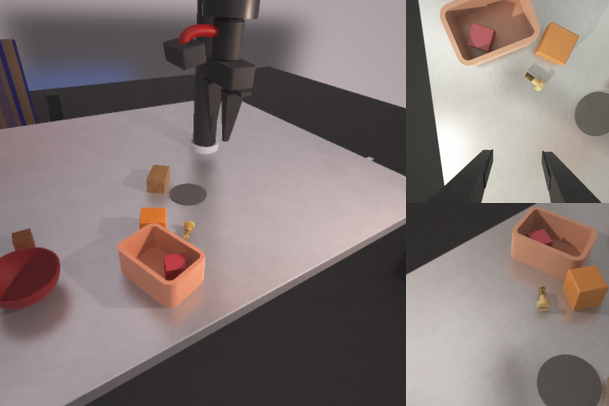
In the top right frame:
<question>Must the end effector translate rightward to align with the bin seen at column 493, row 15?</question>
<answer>No.</answer>
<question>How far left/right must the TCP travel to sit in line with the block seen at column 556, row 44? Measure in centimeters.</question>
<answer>right 6.0</answer>
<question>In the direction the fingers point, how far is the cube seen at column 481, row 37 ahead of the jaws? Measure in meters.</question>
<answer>0.185</answer>
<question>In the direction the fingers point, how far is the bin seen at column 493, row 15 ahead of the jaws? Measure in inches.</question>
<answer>8.7</answer>
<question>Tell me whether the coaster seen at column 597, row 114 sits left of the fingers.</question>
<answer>No.</answer>
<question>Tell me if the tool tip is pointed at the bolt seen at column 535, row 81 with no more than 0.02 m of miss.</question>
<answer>No.</answer>
